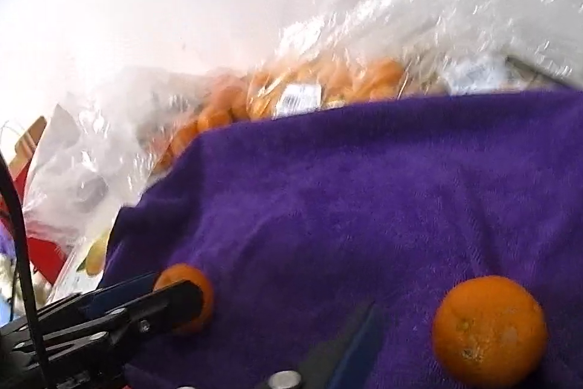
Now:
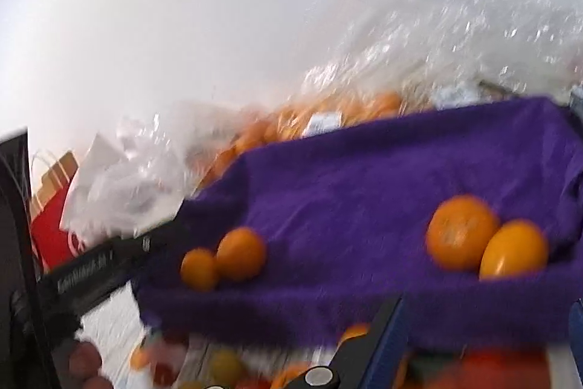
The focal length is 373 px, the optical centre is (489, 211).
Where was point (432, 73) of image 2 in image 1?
[445, 39]
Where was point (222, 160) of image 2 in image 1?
[180, 140]
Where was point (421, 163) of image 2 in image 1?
[424, 170]
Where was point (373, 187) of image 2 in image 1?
[356, 202]
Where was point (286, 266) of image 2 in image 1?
[238, 320]
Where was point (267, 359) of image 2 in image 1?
out of view
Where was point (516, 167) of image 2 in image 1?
[559, 196]
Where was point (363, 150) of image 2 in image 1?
[347, 142]
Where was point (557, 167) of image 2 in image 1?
out of view
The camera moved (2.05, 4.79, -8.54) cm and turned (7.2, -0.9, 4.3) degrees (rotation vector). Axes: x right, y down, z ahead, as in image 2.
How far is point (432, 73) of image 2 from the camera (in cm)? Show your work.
Match in image 1: (445, 39)
Lens distortion: too large to triangulate
Estimated depth ≈ 38.0 cm
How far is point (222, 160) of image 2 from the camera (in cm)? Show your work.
Match in image 1: (180, 140)
Lens distortion: too large to triangulate
Estimated depth ≈ 35.6 cm
